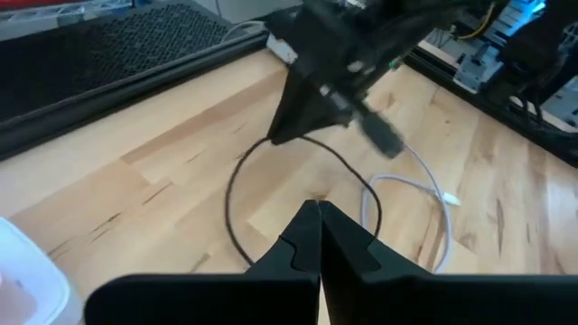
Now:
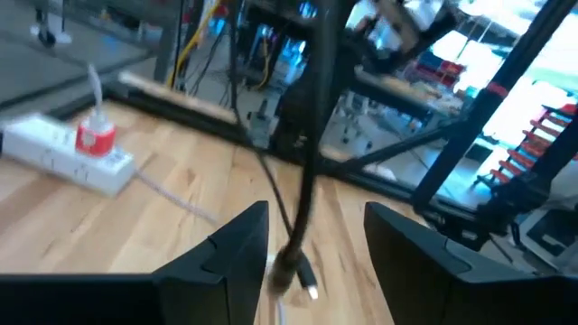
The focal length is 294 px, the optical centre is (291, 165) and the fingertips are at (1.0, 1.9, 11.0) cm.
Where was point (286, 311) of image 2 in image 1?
[453, 245]
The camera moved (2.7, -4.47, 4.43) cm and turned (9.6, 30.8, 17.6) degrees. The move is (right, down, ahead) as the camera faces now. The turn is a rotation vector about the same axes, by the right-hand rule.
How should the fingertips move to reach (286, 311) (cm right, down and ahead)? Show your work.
In image 1: (453, 245)
Lens distortion: small
With the camera's turn undone = (453, 245) rotated by (-9.6, -30.8, -17.6) degrees = (307, 259)
Disparity in y = 259 - 311 = -52 px
Pixels from centre = 259 - 165 = 94 px
Depth = (focal length · move down - pixels from centre · move ahead) / disparity = (294 · (-4.47) - 94 · 4.43) / (-52) = (-1314.18 - 416.42) / (-52) = -1730.6 / (-52) = 33.3 cm
Right of the camera = (x - centre x) · depth / focal length = (286 - 291) · 33.3 / 294 = -0.6 cm
Down from the camera = (y - centre y) · depth / focal length = (311 - 165) · 33.3 / 294 = 16.5 cm
Offset = (right, down, depth) - fingertips = (-0.6, 16.5, 33.3) - (1.0, 1.9, 11.0) = (-1.6, 14.6, 22.3) cm
Between the fingers? no
